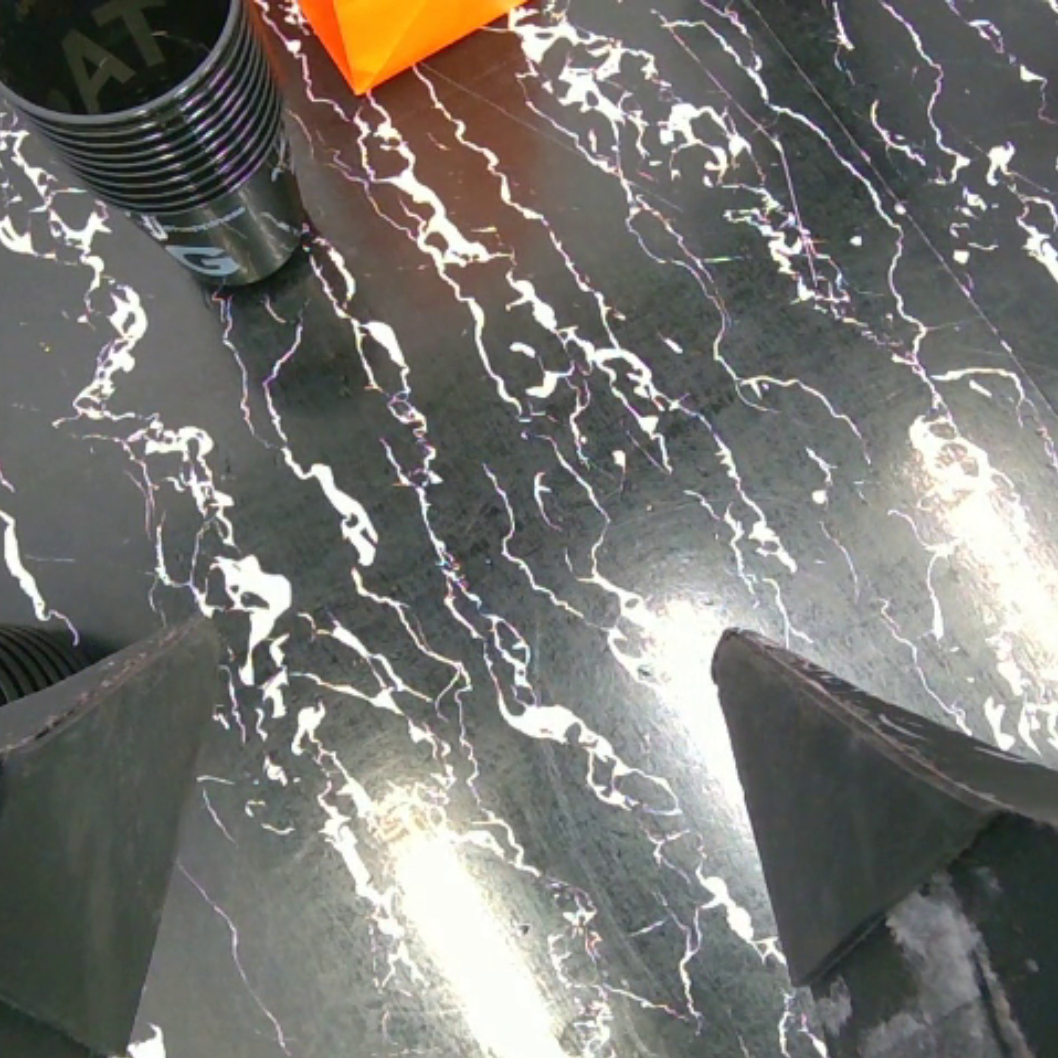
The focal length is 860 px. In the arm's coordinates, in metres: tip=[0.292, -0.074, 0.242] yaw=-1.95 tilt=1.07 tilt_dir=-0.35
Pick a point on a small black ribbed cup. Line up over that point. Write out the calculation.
Small black ribbed cup: pixel (142, 111)
Spot straight below the gripper: (498, 690)
Gap right in the image: about -0.111 m
Gap up in the image: about 0.174 m
Image right, in the arm's axes = (cos(yaw), sin(yaw)) = (cos(-1.95), sin(-1.95)) = (-0.370, -0.929)
Image up, in the arm's axes = (-sin(yaw), cos(yaw)) = (0.929, -0.370)
Move = gap right * image right + gap up * image up = -0.111 * (-0.370, -0.929) + 0.174 * (0.929, -0.370) = (0.203, 0.039) m
New position = tip + move = (0.292, -0.074) + (0.203, 0.039) = (0.495, -0.035) m
Distance to move = sqrt(0.203^2 + 0.039^2) = 0.207 m
Lined up before moving (within 0.02 m)? 0.207 >= 0.02, so no
